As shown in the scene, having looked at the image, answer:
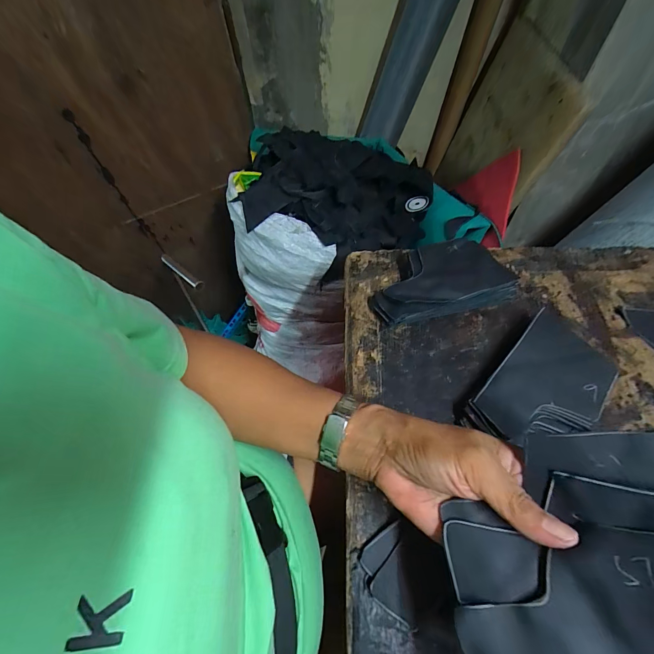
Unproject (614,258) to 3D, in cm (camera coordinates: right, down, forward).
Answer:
(33.7, -8.1, 38.3)

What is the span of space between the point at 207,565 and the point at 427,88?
81.5 cm

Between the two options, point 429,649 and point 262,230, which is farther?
point 262,230

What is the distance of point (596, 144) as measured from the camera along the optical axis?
0.476m

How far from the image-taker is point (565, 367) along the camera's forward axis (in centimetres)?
29.0

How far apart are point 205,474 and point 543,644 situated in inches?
7.23

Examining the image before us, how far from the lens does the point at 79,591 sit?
11.0 cm

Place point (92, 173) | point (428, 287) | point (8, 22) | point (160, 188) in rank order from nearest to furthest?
point (428, 287), point (8, 22), point (92, 173), point (160, 188)

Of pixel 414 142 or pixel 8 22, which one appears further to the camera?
pixel 414 142

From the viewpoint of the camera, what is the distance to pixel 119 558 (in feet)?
0.385

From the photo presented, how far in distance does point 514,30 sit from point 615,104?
0.252 metres

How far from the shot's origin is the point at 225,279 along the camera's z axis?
983 millimetres

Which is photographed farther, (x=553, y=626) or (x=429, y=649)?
(x=429, y=649)

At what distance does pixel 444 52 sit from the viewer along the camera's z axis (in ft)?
2.000

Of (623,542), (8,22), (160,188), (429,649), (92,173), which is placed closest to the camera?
(623,542)

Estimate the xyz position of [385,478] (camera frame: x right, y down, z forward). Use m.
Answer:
(0.040, 0.103, 0.222)

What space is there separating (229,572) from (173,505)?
4.7 centimetres

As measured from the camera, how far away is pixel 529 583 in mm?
173

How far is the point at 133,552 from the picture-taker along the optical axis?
0.394ft

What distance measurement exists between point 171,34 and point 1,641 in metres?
0.803

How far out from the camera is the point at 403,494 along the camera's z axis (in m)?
0.215

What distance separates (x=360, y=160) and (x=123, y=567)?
59.8cm

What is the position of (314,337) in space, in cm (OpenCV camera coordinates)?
(-2.8, 2.5, 75.0)
